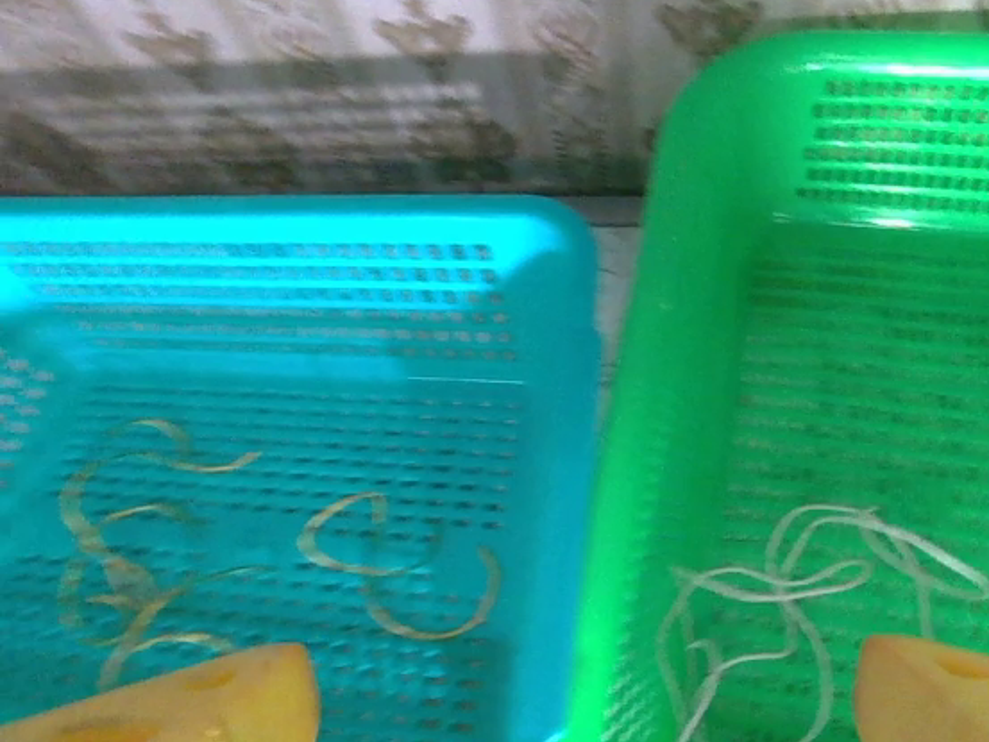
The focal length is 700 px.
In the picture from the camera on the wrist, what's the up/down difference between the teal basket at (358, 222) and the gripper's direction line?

0.7 inches up

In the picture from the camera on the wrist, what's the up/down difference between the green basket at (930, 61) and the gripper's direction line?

3.2 inches up

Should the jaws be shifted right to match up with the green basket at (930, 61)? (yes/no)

Yes

